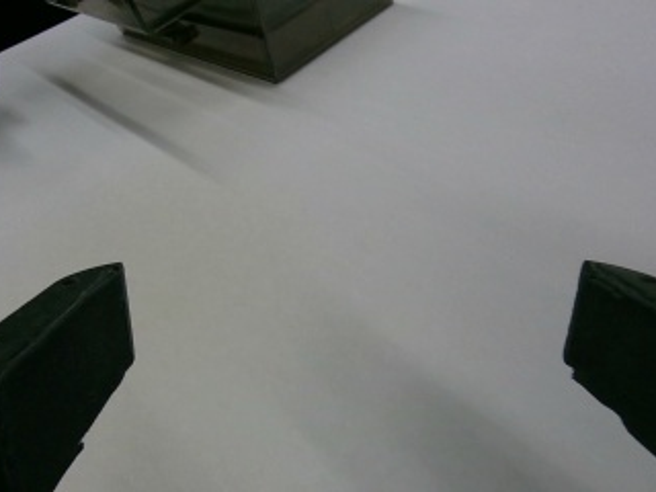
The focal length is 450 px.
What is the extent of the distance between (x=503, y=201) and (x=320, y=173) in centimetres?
9.0

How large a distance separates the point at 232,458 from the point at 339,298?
2.76 inches

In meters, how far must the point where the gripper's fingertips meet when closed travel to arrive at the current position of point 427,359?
0.064

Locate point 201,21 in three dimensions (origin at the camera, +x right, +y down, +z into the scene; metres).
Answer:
(-0.092, -0.164, 0.320)

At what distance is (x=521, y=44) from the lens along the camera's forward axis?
0.287m

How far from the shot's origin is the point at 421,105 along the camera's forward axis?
260 millimetres

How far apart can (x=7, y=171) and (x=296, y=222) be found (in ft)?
0.747

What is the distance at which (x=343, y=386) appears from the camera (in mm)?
155

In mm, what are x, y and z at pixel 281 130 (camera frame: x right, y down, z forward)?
(-28, -70, 268)

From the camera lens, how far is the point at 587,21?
29.0 centimetres

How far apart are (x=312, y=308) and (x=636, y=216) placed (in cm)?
13.5

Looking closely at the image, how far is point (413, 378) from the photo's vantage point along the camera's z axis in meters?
0.153

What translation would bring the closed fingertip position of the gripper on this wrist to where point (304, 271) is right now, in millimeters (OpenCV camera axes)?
(-14, 5, 80)

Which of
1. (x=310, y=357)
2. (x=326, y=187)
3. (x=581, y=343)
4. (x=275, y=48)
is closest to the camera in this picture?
(x=581, y=343)

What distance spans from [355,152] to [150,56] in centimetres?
25.0

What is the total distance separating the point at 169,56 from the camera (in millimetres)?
375

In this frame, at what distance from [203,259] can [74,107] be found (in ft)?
0.749

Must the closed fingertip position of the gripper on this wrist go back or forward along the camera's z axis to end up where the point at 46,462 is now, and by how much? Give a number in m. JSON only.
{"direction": "back", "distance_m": 0.050}

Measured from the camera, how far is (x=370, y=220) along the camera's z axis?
0.677 feet

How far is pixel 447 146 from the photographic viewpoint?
23.2 centimetres

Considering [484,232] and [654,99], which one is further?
[654,99]

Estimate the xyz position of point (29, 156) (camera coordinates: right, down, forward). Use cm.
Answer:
(-21.1, -6.3, 30.4)

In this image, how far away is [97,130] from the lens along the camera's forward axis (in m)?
0.312

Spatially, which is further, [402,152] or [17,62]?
[17,62]

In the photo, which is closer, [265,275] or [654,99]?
[265,275]

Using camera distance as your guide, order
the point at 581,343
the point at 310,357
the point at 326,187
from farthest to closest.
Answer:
the point at 326,187 > the point at 310,357 > the point at 581,343

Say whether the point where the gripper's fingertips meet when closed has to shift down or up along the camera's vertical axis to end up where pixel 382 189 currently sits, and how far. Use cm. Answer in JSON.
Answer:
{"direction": "up", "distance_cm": 3.4}
